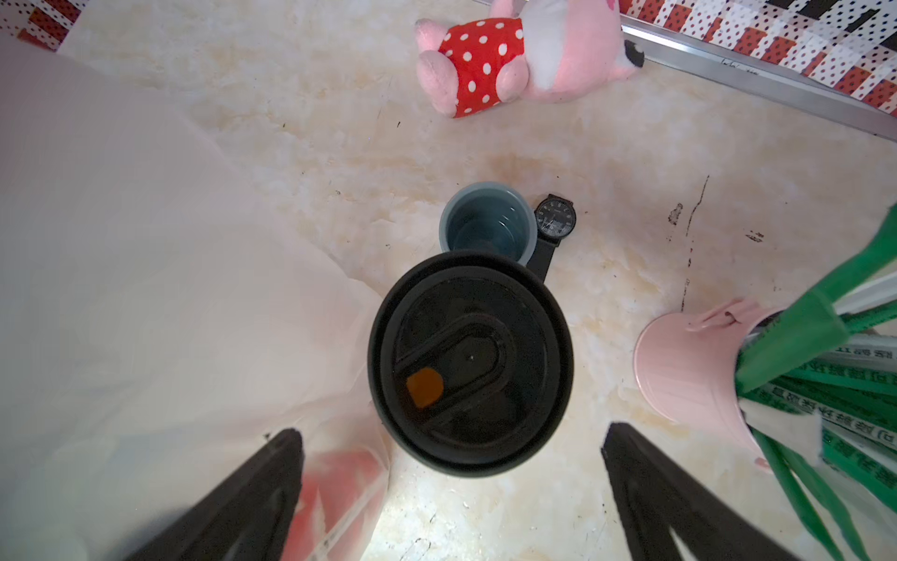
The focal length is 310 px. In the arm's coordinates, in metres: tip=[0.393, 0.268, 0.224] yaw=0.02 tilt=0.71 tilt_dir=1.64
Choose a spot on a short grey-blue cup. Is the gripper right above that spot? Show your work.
Short grey-blue cup: pixel (487, 220)
Going straight down, the gripper lands at: (456, 434)
Offset right in the picture ≈ 0.023 m
Offset up in the picture ≈ 0.143 m
Picture right, in the arm's axes = (cos(yaw), sin(yaw)) = (cos(0.02), sin(0.02)) = (1.000, 0.020)
Picture up, in the arm's axes = (-sin(yaw), cos(yaw)) = (-0.020, 1.000)
Move = offset right × picture right + offset up × picture up = 0.023 × (1.000, 0.020) + 0.143 × (-0.020, 1.000) = (0.020, 0.143) m
Target = tip + move = (0.393, 0.268) + (0.020, 0.143) = (0.413, 0.411) m
Distance to move = √(0.020² + 0.143²) = 0.144 m
Lined up (within 0.02 m)? 0.144 ≥ 0.02, so no
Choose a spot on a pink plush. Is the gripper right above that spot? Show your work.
Pink plush: pixel (546, 55)
Going straight down, the gripper lands at: (456, 434)
Offset right in the picture ≈ 0.072 m
Offset up in the picture ≈ 0.260 m
Picture right, in the arm's axes = (cos(yaw), sin(yaw)) = (cos(0.02), sin(0.02)) = (1.000, 0.020)
Picture up, in the arm's axes = (-sin(yaw), cos(yaw)) = (-0.020, 1.000)
Move = offset right × picture right + offset up × picture up = 0.072 × (1.000, 0.020) + 0.260 × (-0.020, 1.000) = (0.067, 0.261) m
Target = tip + move = (0.393, 0.268) + (0.067, 0.261) = (0.460, 0.529) m
Distance to move = √(0.067² + 0.261²) = 0.269 m
Lined up (within 0.02 m)? 0.269 ≥ 0.02, so no
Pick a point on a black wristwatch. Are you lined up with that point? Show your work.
Black wristwatch: pixel (556, 215)
Going straight down, the gripper lands at: (456, 434)
Offset right in the picture ≈ 0.092 m
Offset up in the picture ≈ 0.156 m
Picture right, in the arm's axes = (cos(yaw), sin(yaw)) = (cos(0.02), sin(0.02)) = (1.000, 0.020)
Picture up, in the arm's axes = (-sin(yaw), cos(yaw)) = (-0.020, 1.000)
Move = offset right × picture right + offset up × picture up = 0.092 × (1.000, 0.020) + 0.156 × (-0.020, 1.000) = (0.089, 0.158) m
Target = tip + move = (0.393, 0.268) + (0.089, 0.158) = (0.482, 0.426) m
Distance to move = √(0.089² + 0.158²) = 0.181 m
Lined up (within 0.02 m)? 0.181 ≥ 0.02, so no
